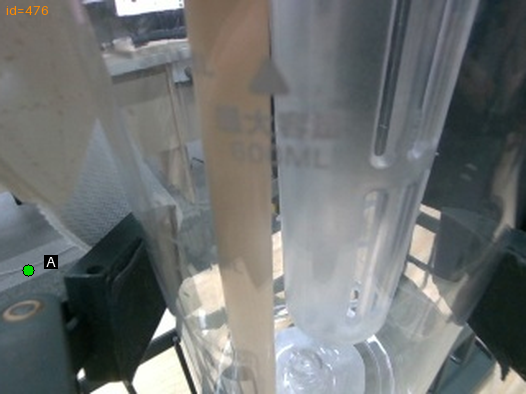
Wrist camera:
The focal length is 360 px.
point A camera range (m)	1.36
